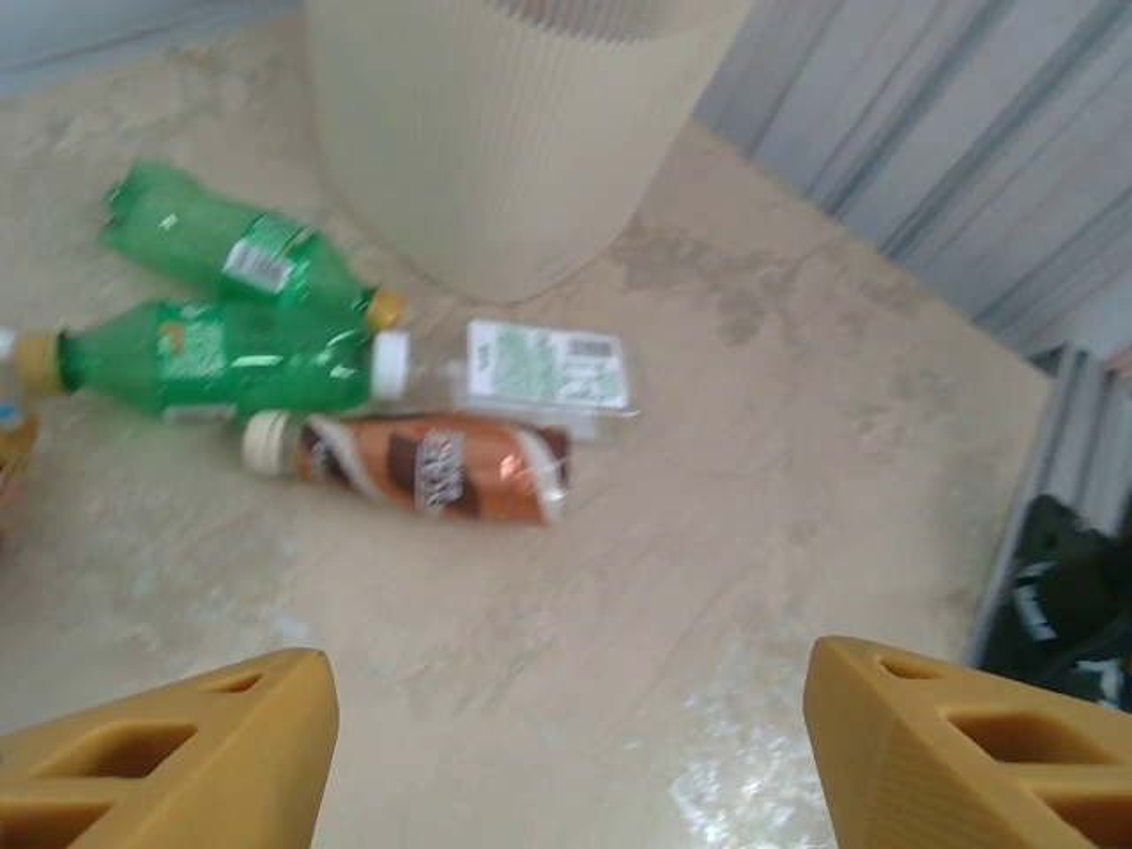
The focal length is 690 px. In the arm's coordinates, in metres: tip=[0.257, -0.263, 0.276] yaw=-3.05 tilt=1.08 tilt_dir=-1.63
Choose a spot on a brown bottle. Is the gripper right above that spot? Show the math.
Brown bottle: pixel (434, 469)
Where the gripper would land: (403, 824)
Error right in the picture ≈ -0.009 m (measured in the arm's xy plane; from this camera angle, the point appears right of the landing spot)
Error up in the picture ≈ 0.146 m
Picture right, in the arm's axes = (cos(yaw), sin(yaw)) = (cos(-3.05), sin(-3.05)) = (-0.996, -0.091)
Picture up, in the arm's axes = (-sin(yaw), cos(yaw)) = (0.091, -0.996)
Move = error right × picture right + error up × picture up = -0.009 × (-0.996, -0.091) + 0.146 × (0.091, -0.996) = (0.022, -0.145) m
New position = tip + move = (0.257, -0.263) + (0.022, -0.145) = (0.279, -0.408) m
Distance to move = √(0.022² + (-0.145)²) = 0.147 m
Lined up (within 0.02 m)? 0.147 ≥ 0.02, so no
